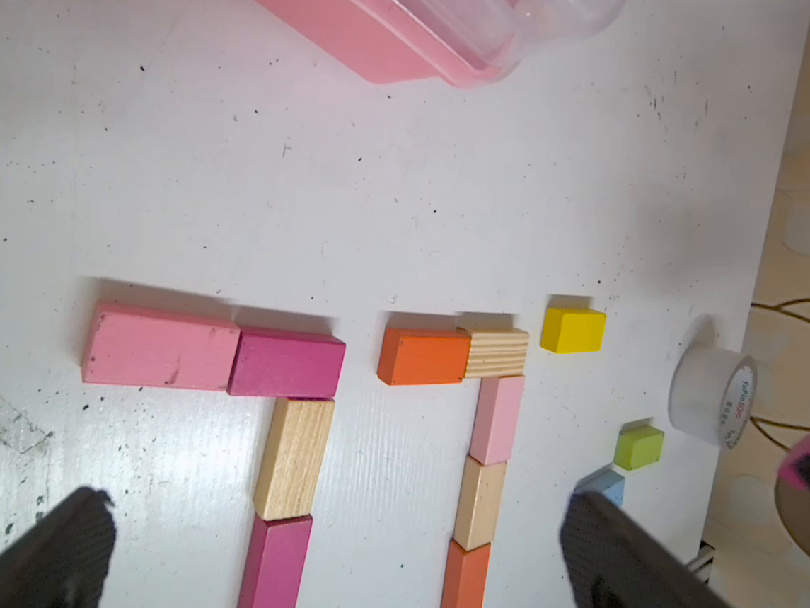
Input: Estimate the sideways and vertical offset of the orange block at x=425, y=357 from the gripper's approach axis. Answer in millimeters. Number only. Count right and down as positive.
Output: (51, 96)
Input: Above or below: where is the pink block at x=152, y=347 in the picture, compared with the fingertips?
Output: above
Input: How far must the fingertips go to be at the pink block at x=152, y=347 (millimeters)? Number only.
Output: 131
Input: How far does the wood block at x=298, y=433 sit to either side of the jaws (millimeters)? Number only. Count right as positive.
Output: -22
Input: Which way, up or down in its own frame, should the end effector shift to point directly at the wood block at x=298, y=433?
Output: down
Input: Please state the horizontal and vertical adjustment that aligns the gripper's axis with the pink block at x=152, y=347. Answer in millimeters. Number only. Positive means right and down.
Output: (-79, 38)
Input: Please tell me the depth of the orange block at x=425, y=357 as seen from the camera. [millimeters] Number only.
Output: 285
